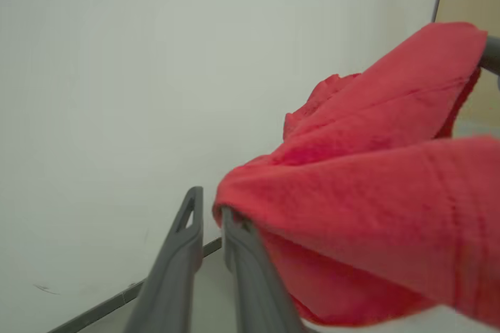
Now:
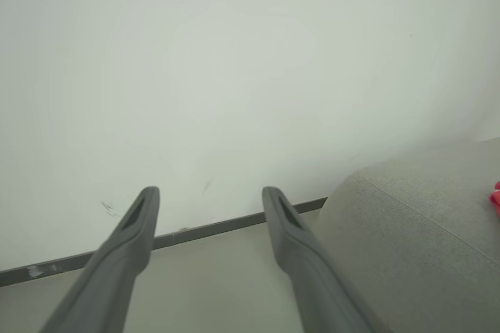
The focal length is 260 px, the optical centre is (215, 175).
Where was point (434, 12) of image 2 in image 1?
[319, 47]
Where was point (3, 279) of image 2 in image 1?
out of view
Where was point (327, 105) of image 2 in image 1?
[247, 137]
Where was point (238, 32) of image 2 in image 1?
[149, 88]
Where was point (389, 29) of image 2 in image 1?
[285, 66]
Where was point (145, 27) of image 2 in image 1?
[54, 98]
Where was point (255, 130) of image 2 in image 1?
[185, 172]
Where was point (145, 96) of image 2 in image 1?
[65, 162]
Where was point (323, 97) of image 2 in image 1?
[242, 132]
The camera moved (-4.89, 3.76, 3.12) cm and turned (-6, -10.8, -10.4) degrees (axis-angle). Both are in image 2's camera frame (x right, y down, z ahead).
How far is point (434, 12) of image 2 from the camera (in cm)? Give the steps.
In image 1: (319, 47)
Lens distortion: too large to triangulate
Depth by eye: about 75.7 cm
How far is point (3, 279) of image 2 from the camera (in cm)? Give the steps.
In image 1: out of view, so can't triangulate
Depth by eye: about 66.8 cm
